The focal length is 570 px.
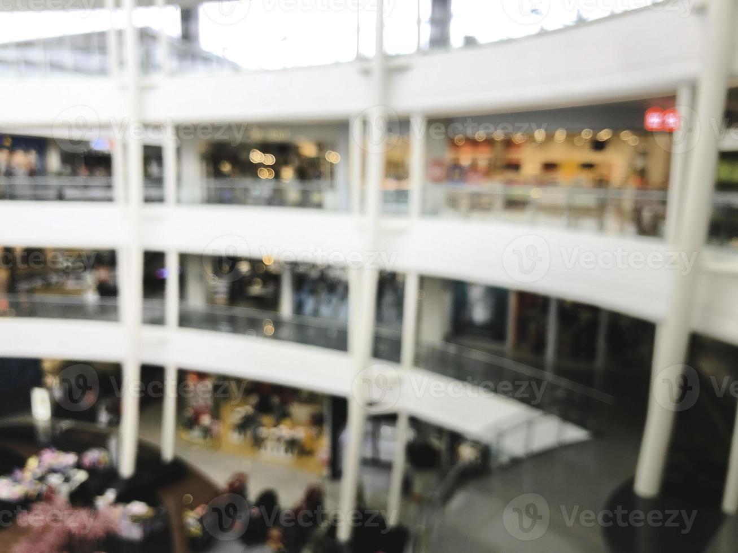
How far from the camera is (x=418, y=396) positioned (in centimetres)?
959

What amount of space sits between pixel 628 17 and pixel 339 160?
6.96 metres

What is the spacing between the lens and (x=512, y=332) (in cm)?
1176

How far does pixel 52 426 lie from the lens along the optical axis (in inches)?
534

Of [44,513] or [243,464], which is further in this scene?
[243,464]

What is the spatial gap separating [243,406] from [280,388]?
99 cm

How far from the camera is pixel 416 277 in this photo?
960 cm

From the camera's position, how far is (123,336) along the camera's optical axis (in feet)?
37.1

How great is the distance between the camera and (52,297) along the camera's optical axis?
12.5 m

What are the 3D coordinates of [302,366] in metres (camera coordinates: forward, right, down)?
(10.48, -1.21, 1.65)

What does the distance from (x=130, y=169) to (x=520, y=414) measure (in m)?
7.88

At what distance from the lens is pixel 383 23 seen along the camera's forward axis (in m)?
8.26

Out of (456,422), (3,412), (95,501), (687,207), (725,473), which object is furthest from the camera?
(3,412)

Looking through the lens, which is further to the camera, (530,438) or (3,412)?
(3,412)

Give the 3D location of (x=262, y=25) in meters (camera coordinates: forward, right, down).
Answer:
(10.38, -1.94, -4.57)

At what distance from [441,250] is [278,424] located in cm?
642

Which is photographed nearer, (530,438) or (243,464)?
(530,438)

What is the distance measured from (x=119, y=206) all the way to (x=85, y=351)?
2999 mm

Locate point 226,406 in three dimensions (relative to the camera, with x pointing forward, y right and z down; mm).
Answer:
(13961, -3491, 3166)

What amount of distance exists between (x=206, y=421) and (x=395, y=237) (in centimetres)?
683

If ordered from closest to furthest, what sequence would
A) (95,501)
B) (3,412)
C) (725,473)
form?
(725,473), (95,501), (3,412)

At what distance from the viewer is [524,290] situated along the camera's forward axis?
826 centimetres

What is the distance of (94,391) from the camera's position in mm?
14016
